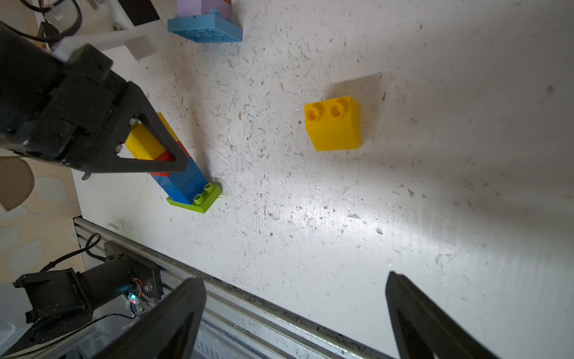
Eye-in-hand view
To center the yellow brick at [331, 116] on the tool axis, the gripper moves 1.0 inches right and 2.5 inches up.
The remaining forward travel before the fingers are even with the yellow brick at [331, 116] is 2.6 inches.
